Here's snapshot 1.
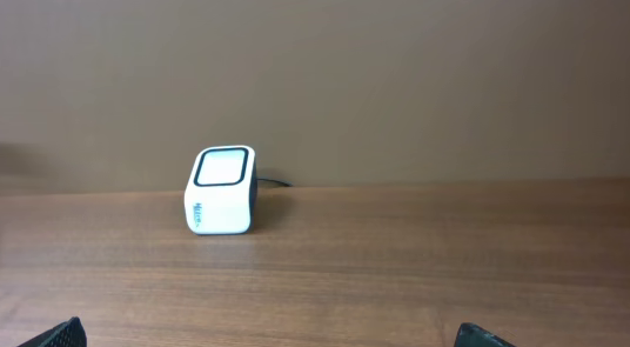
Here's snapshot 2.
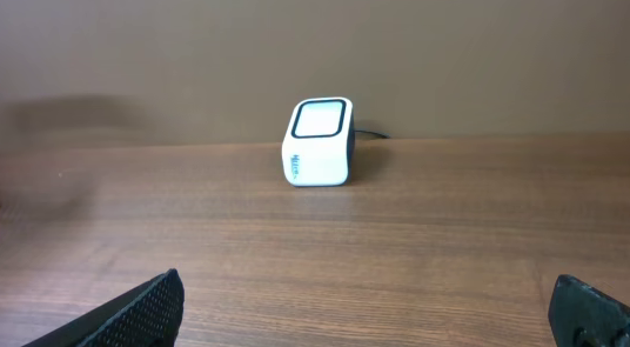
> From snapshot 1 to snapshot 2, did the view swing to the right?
No
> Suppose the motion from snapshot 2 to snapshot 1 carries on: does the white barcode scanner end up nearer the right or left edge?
Left
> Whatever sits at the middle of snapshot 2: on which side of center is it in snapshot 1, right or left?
Left
